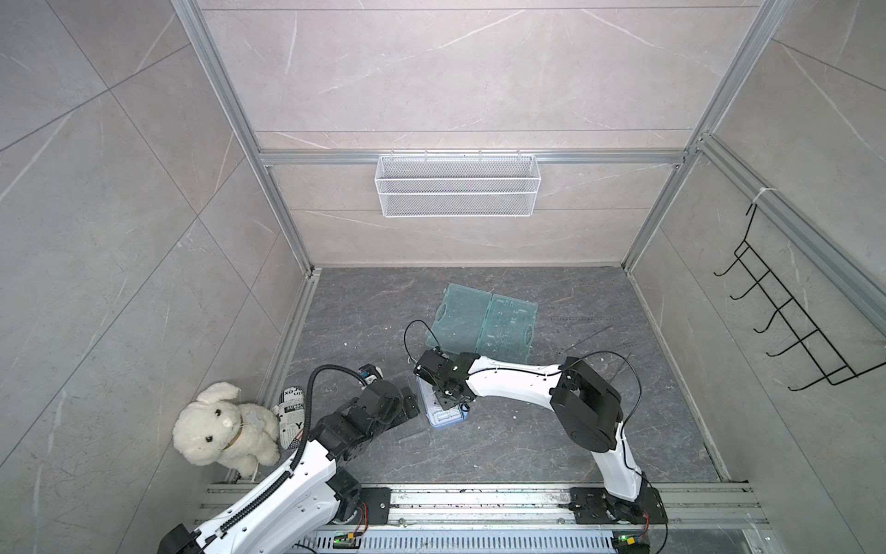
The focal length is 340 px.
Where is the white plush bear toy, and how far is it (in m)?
(249, 437), 0.762 m
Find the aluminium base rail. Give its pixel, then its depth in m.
(412, 506), 0.765 m
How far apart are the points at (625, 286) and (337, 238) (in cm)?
102.8
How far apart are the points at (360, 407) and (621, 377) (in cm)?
73.5
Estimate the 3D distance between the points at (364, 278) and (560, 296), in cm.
68.6
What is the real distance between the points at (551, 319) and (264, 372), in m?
0.906
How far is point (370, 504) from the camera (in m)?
0.752
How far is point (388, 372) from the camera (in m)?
0.971
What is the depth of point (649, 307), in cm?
117.5
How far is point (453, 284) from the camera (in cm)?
117.2
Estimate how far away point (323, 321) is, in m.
1.089
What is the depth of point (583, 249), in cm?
121.1
